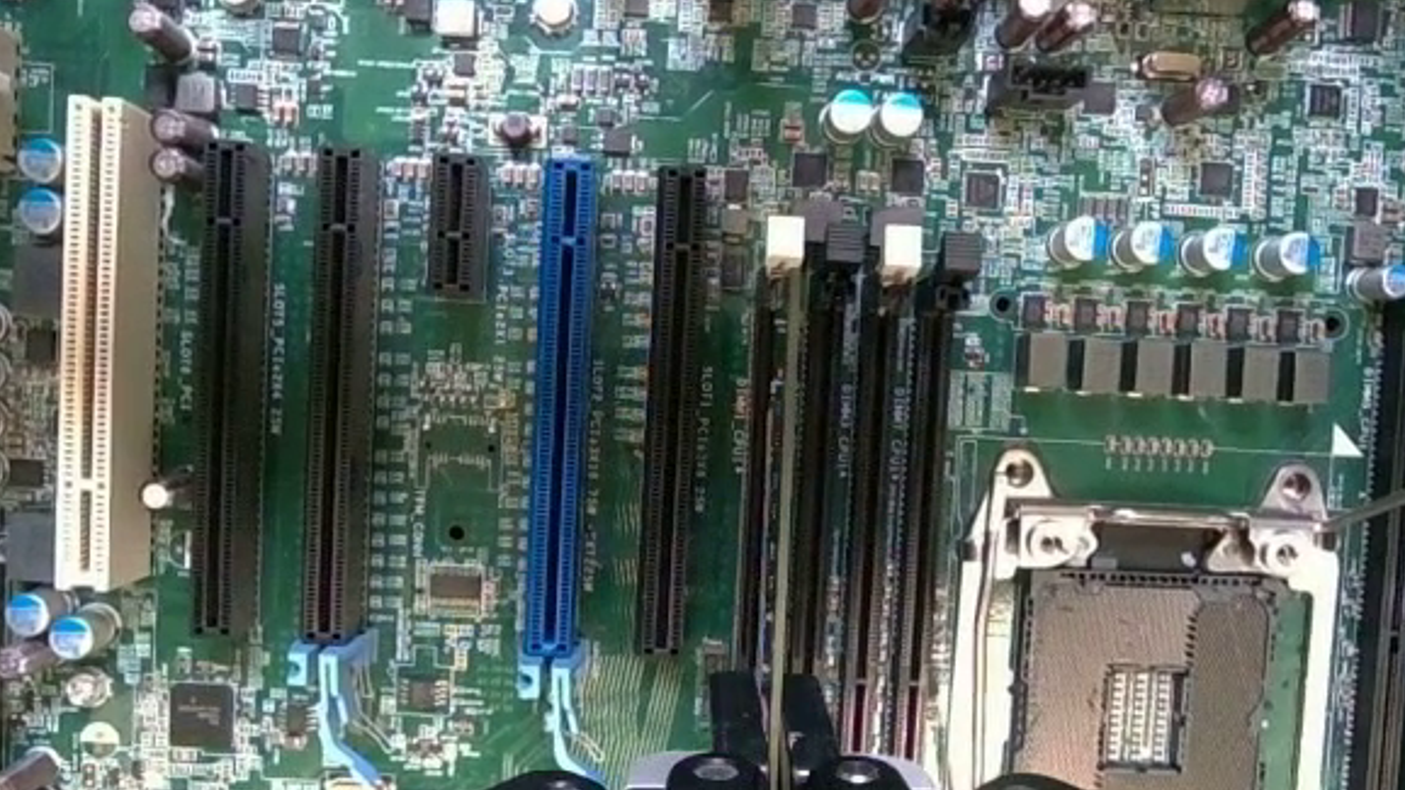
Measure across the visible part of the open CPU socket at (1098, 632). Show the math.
Actual size: about 7.8 cm
Endpoints: (957, 608), (1333, 674)
Apparent size = sqrt((1333 - 957)^2 + (674 - 608)^2) = 382 px
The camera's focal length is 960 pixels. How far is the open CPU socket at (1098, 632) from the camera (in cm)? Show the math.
Distance from the camera = focal length * actual size / apparent size = 960 * 7.8 / 382 = 19.6 cm
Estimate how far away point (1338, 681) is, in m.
0.190
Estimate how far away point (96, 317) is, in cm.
16.6
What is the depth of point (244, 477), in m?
0.177
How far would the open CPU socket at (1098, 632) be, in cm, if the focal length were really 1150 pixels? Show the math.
Distance from the camera = focal length * actual size / apparent size = 1150 * 7.8 / 382 = 23.5 cm
